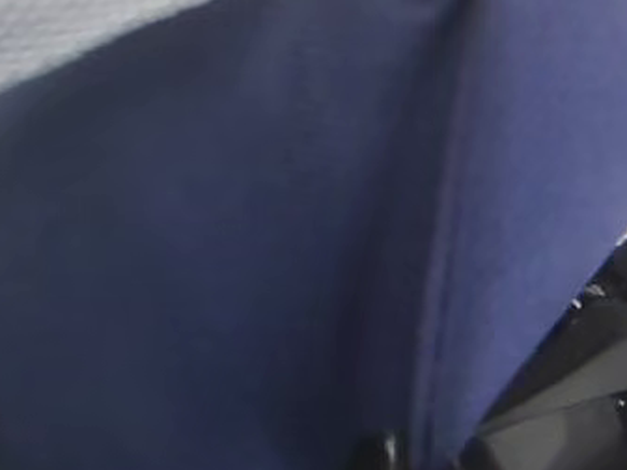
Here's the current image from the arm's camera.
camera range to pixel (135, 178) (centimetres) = 12.4
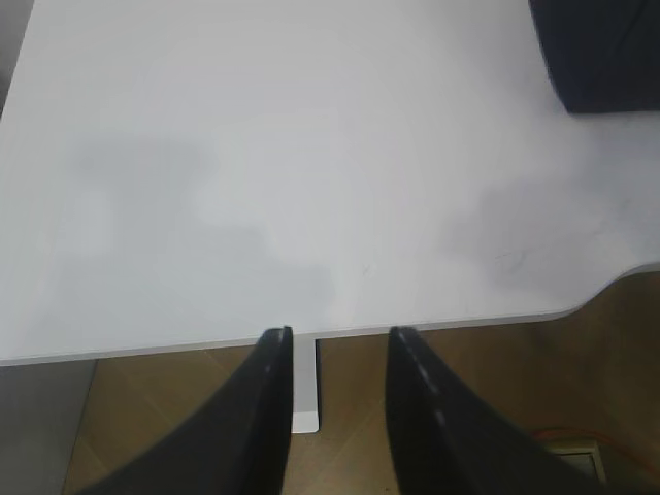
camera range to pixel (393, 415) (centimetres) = 10.7
